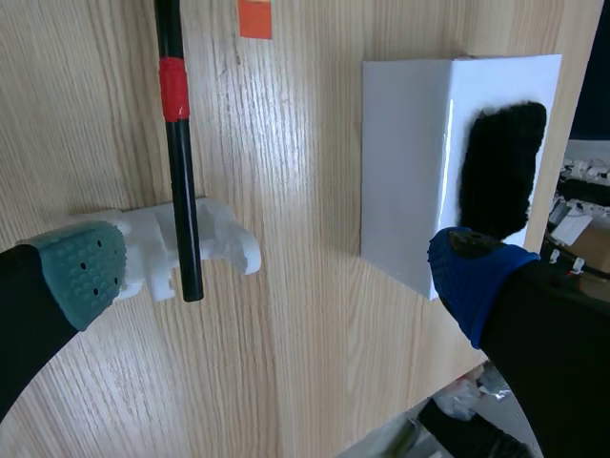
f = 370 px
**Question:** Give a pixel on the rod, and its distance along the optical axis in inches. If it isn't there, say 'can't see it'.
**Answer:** [177, 161], 7.3 in

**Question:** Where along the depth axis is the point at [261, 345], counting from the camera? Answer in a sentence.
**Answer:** The camera is 11.5 in from the point at [261, 345].

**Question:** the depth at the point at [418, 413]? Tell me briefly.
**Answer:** Depth: 60.8 in.

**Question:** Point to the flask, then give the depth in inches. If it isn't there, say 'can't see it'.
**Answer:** can't see it

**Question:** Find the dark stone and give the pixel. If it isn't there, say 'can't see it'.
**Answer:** can't see it

